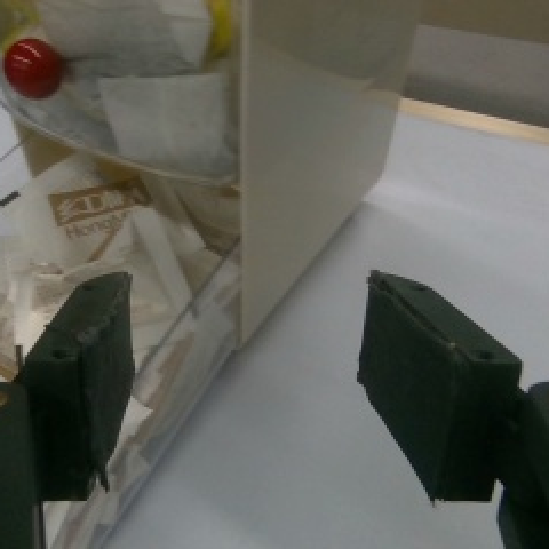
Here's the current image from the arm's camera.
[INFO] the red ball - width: 1.6 cm
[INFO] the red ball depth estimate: 14.3 cm
